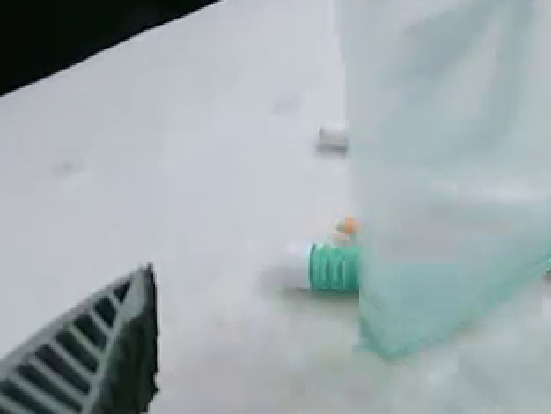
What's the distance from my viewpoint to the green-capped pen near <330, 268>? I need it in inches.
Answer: I'd estimate 13.6 in.
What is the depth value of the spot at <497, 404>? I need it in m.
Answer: I'd estimate 0.309 m.
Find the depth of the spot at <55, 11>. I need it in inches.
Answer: Approximately 27.2 in.
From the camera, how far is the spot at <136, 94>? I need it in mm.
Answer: It's roughly 481 mm from the lens.
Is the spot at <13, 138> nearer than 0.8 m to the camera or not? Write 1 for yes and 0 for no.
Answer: 1
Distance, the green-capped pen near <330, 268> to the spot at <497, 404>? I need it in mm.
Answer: Roughly 83 mm.
